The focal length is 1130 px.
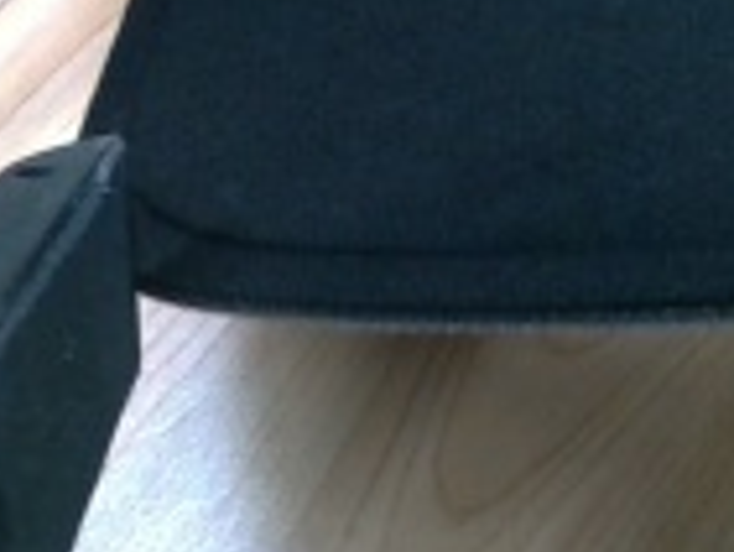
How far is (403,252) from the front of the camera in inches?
5.14

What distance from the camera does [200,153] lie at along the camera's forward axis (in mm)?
157

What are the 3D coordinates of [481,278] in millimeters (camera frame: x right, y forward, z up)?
(12, 123, 0)

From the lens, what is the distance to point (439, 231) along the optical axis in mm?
131

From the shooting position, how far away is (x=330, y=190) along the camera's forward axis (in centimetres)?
14.3

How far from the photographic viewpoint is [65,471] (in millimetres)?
95

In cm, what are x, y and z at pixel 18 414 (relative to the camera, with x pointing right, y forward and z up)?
(-2.6, 8.5, -1.0)

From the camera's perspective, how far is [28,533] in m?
0.088

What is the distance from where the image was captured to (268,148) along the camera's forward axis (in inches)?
6.07

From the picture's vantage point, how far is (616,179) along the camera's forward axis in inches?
5.09

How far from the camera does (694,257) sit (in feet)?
0.368

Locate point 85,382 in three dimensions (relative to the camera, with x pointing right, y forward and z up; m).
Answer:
(-0.025, 0.102, -0.009)
